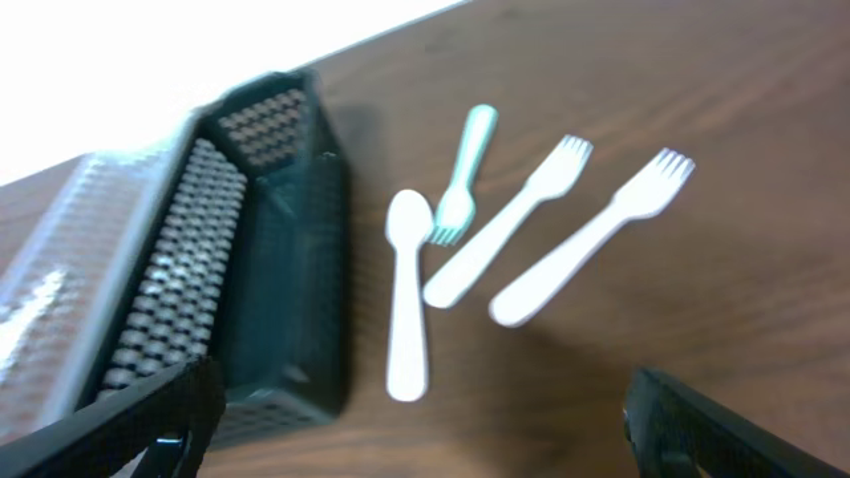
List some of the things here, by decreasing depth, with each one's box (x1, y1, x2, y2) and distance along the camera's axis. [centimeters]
black plastic basket: [78, 70, 348, 446], 37.6 cm
white plastic spoon: [385, 190, 433, 402], 33.7 cm
light teal plastic fork: [429, 105, 498, 246], 32.7 cm
white plastic fork: [424, 135, 592, 308], 31.9 cm
white plastic fork: [490, 149, 695, 327], 28.5 cm

